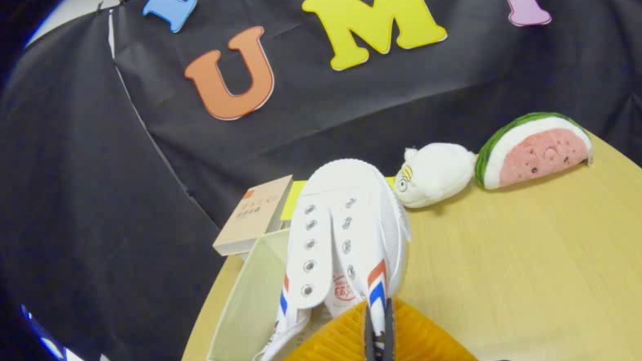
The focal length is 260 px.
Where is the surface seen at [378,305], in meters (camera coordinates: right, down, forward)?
(0.027, 0.074, 0.120)

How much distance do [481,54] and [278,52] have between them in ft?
2.00

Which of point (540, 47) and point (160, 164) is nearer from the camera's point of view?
point (540, 47)

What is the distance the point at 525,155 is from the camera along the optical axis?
414mm

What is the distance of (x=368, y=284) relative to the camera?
0.429 feet

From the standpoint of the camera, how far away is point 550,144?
0.38m

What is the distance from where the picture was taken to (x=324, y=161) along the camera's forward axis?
34.66 inches

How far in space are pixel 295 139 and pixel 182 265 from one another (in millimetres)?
686

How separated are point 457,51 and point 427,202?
0.52 metres

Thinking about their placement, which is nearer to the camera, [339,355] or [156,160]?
[339,355]

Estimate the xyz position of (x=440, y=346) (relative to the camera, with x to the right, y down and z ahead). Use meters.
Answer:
(0.045, 0.080, 0.080)

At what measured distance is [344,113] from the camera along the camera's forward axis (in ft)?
2.59

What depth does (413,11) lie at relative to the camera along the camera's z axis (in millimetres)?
574

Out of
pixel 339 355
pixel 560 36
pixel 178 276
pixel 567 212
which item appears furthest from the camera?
pixel 178 276

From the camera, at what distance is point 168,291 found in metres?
0.76

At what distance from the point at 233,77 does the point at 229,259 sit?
0.66 metres

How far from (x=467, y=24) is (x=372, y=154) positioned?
1.877 ft

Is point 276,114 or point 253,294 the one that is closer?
point 253,294

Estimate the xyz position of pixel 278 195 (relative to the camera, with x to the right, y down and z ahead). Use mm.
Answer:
(-111, 42, 681)

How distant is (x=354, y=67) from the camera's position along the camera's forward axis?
711 mm

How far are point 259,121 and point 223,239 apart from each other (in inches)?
17.95

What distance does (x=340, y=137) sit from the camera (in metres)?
0.83

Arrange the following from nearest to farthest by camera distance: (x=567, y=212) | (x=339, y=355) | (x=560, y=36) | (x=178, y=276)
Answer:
(x=339, y=355) < (x=567, y=212) < (x=560, y=36) < (x=178, y=276)
